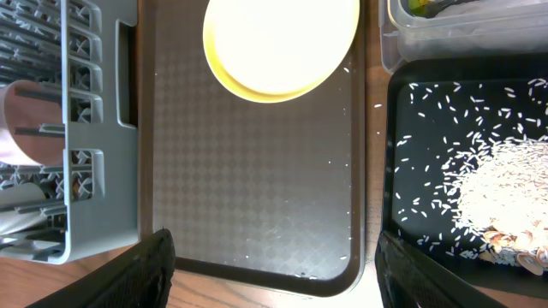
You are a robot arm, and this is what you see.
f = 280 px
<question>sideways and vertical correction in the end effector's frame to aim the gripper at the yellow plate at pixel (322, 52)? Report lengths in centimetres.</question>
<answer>right 5.4 centimeters, then up 4.5 centimeters</answer>
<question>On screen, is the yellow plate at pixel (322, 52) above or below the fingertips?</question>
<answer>above</answer>
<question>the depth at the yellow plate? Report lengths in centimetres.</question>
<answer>30.4 centimeters</answer>
